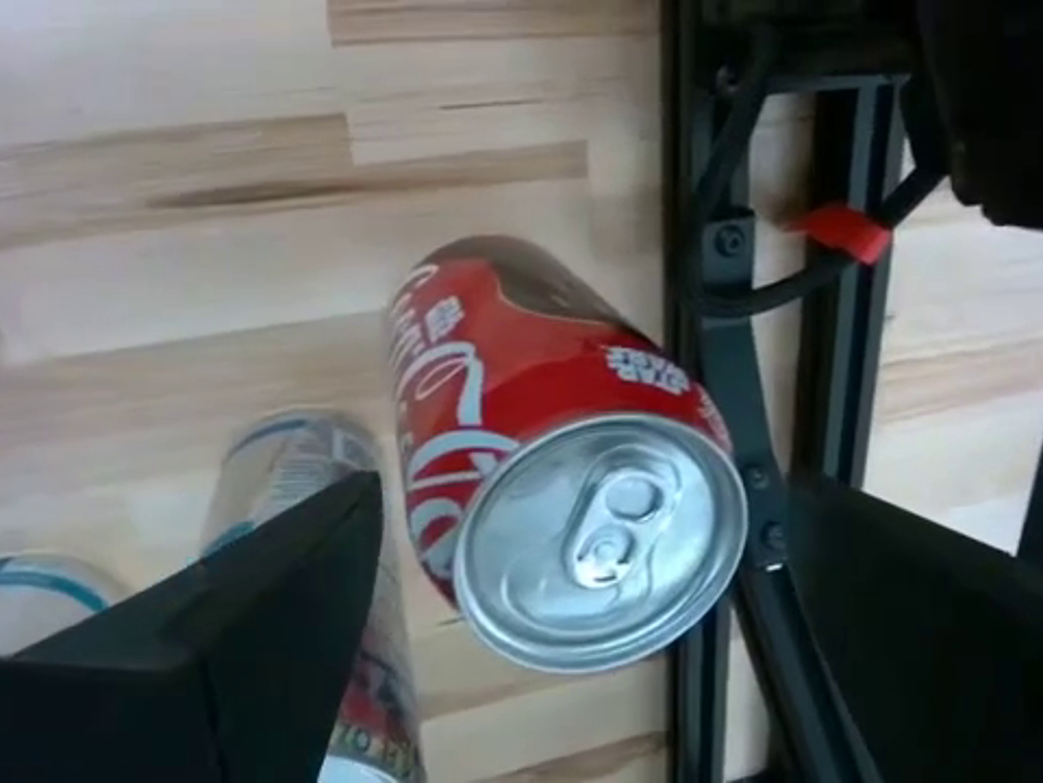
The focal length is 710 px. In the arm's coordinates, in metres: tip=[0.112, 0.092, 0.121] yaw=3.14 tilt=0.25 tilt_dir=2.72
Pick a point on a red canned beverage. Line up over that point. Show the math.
Red canned beverage: at (568, 490)
Spot straight below the gripper: (579, 472)
Offset right in the picture ≈ -0.002 m
Offset up in the picture ≈ -0.003 m
Picture right, in the arm's axes = (cos(yaw), sin(yaw)) = (cos(3.14), sin(3.14)) = (-1.000, 0.002)
Picture up, in the arm's axes = (-sin(yaw), cos(yaw)) = (-0.002, -1.000)
Move = offset right × picture right + offset up × picture up = -0.002 × (-1.000, 0.002) + (-0.003) × (-0.002, -1.000) = (0.002, 0.003) m
Target = tip + move = (0.112, 0.092) + (0.002, 0.003) = (0.114, 0.095) m
Distance to move = √(0.002² + 0.003²) = 0.004 m
Lined up before the move (within 0.02 m)? 0.004 < 0.02, so yes
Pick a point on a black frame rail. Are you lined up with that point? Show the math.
Black frame rail: at (705, 259)
Spot straight below the gripper: (579, 472)
Offset right in the picture ≈ 0.069 m
Offset up in the picture ≈ 0.004 m
Picture right, in the arm's axes = (cos(yaw), sin(yaw)) = (cos(3.14), sin(3.14)) = (-1.000, 0.002)
Picture up, in the arm's axes = (-sin(yaw), cos(yaw)) = (-0.002, -1.000)
Move = offset right × picture right + offset up × picture up = 0.069 × (-1.000, 0.002) + 0.004 × (-0.002, -1.000) = (-0.069, -0.004) m
Target = tip + move = (0.112, 0.092) + (-0.069, -0.004) = (0.043, 0.088) m
Distance to move = √((-0.069)² + (-0.004)²) = 0.069 m
Lined up (within 0.02 m)? 0.069 ≥ 0.02, so no
